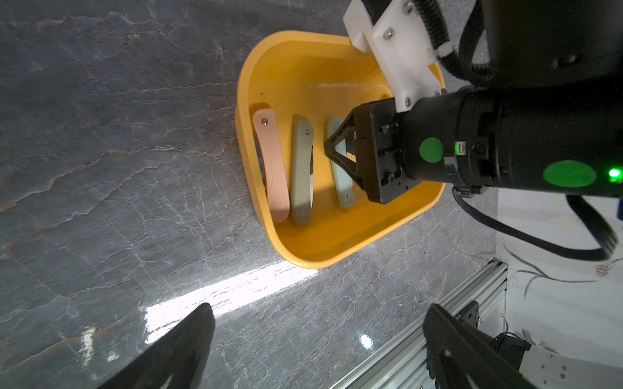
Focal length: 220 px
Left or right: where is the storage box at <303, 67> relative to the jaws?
left
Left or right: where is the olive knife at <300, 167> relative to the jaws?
left
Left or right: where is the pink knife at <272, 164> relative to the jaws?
left
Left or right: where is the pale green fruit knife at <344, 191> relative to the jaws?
right
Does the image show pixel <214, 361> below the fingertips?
yes
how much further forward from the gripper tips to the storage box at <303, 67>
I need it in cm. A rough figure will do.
16 centimetres
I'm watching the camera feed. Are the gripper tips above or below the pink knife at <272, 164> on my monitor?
below
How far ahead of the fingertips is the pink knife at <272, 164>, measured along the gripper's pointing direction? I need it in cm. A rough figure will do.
13 centimetres
